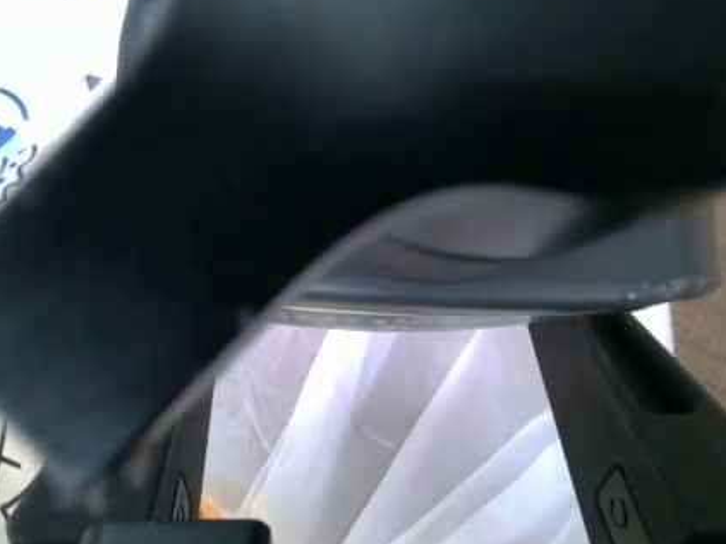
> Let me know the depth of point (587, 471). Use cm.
9.4 centimetres from the camera.
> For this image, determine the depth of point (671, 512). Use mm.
The depth is 72 millimetres.
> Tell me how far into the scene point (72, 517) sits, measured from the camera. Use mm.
Around 69 millimetres.
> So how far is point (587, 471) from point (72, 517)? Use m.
Close to 0.078 metres.
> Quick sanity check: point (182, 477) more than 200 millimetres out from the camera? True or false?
false
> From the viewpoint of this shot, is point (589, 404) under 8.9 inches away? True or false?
true
